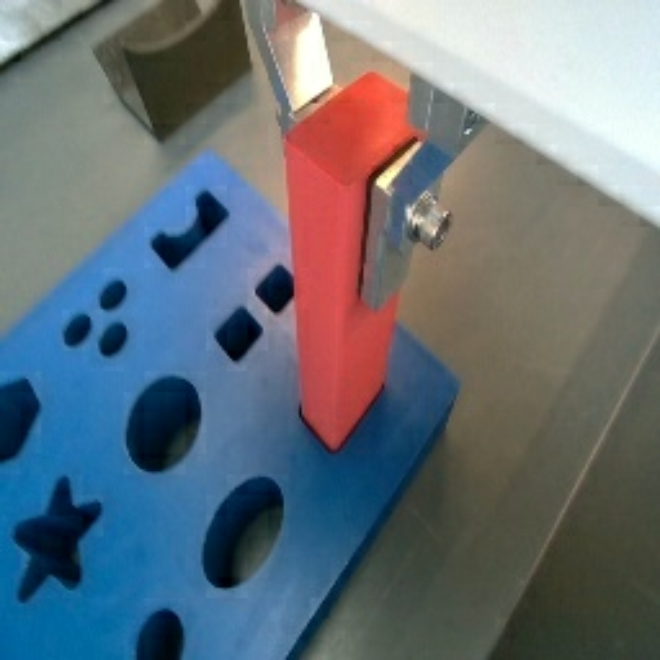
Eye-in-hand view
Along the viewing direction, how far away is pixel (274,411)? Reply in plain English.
It's roughly 22 cm from the lens.

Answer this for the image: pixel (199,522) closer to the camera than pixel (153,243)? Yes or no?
yes

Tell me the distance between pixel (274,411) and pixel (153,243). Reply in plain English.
I get 14 cm.

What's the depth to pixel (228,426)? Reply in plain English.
22 cm.

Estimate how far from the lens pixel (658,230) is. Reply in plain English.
It's about 30 cm away.

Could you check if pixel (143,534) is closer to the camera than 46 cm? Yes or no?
yes

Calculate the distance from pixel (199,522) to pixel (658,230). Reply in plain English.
I get 35 cm.

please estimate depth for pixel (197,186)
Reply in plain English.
29 cm from the camera.

